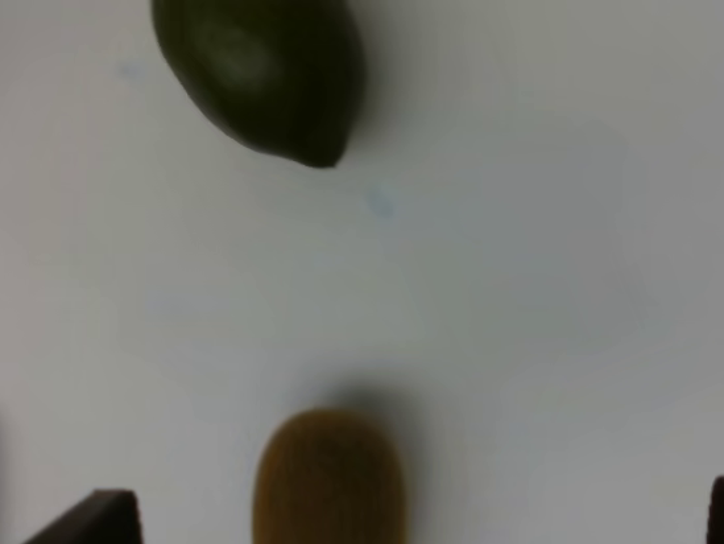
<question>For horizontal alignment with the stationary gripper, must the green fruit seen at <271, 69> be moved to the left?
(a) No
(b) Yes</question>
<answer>a</answer>
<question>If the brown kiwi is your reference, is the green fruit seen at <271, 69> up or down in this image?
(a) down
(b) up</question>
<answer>b</answer>
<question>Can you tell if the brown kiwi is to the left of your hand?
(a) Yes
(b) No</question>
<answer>a</answer>
